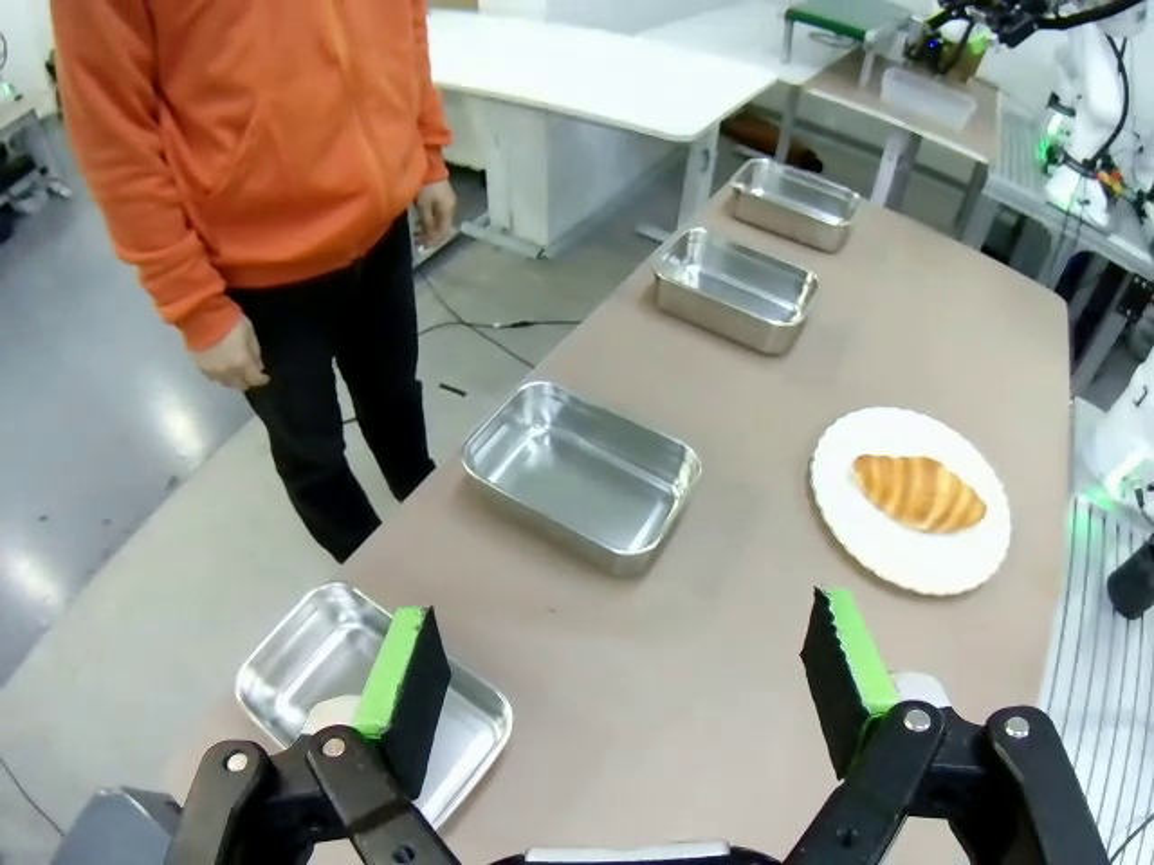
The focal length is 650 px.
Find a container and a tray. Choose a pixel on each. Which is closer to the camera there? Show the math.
Container: at (711, 265), depth ≈ 80.3 cm
Tray: at (599, 482), depth ≈ 58.7 cm
Compare the depths: 58.7 < 80.3
Closer: tray
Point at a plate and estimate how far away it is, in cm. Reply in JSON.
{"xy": [924, 563], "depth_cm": 53.3}
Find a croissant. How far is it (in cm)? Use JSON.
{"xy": [915, 491], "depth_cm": 55.6}
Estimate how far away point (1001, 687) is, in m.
0.47
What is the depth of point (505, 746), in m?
0.44
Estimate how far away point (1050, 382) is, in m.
0.72
